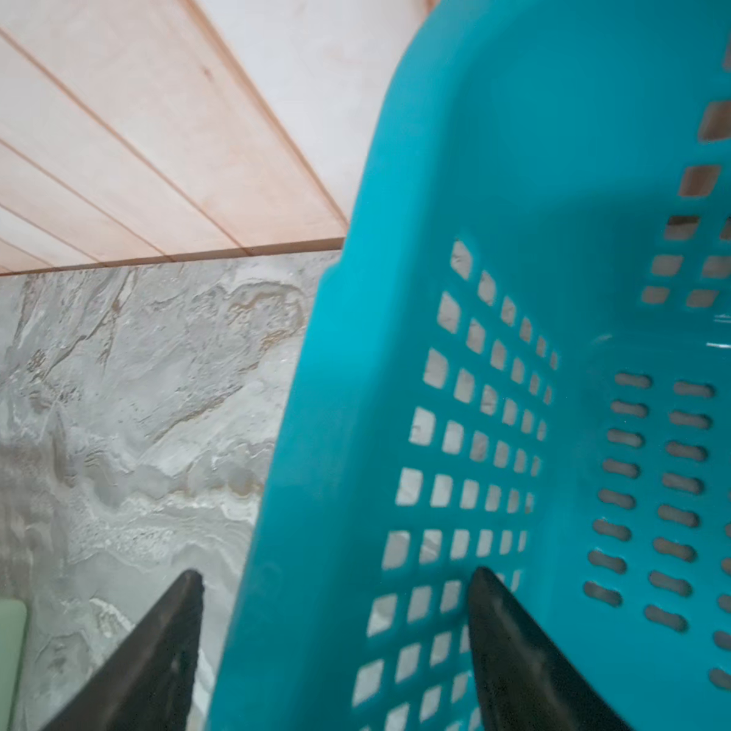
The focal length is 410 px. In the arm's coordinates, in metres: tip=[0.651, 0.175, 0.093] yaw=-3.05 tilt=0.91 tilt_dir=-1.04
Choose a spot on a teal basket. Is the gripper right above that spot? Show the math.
Teal basket: at (619, 389)
Going straight down, the gripper lands at: (419, 559)
Error right in the picture: about 0.072 m
Error up in the picture: about 0.050 m
Picture right, in the arm's axes = (cos(yaw), sin(yaw)) = (cos(-3.05), sin(-3.05)) = (-0.996, -0.091)
Picture up, in the arm's axes = (-sin(yaw), cos(yaw)) = (0.091, -0.996)
Move = error right * picture right + error up * picture up = 0.072 * (-0.996, -0.091) + 0.050 * (0.091, -0.996) = (-0.067, -0.056) m
New position = tip + move = (0.651, 0.175) + (-0.067, -0.056) = (0.584, 0.119) m
Length of the move = sqrt((-0.067)^2 + (-0.056)^2) = 0.087 m
Lined up (within 0.02 m)? 0.087 >= 0.02, so no
